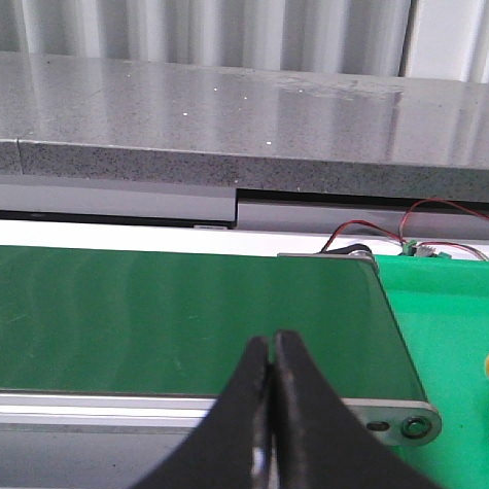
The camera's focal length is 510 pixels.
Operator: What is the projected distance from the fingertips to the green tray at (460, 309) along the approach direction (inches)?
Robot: approx. 12.4in
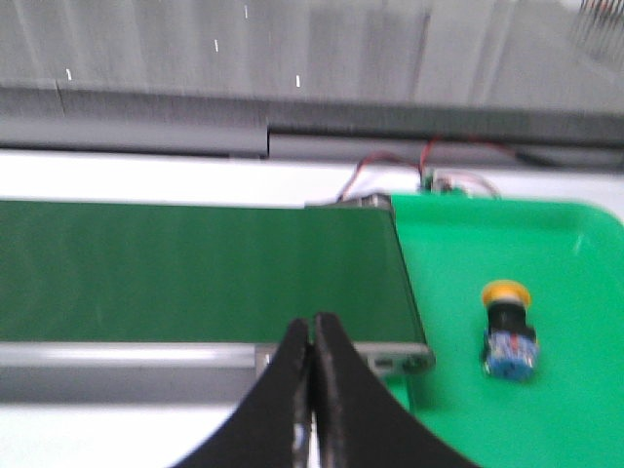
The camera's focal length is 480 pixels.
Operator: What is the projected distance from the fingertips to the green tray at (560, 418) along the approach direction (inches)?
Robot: approx. 6.9in
